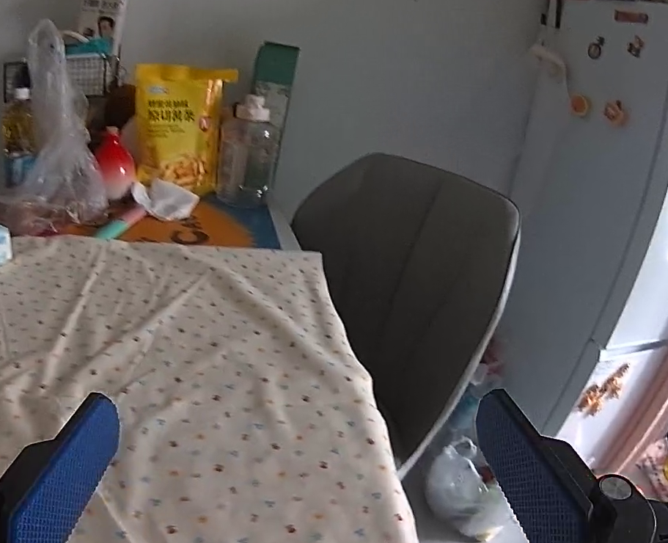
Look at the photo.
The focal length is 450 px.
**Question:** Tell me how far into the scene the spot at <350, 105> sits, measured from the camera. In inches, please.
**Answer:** 43.6

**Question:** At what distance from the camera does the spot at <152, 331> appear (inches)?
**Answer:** 18.9

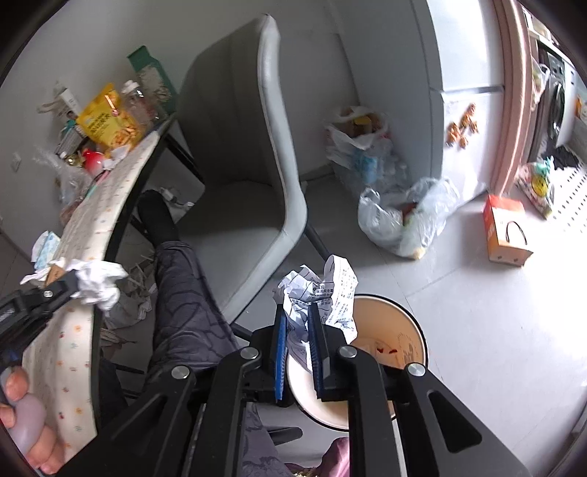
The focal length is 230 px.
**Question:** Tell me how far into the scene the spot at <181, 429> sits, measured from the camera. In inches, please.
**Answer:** 1.7

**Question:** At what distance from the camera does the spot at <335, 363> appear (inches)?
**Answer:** 3.0

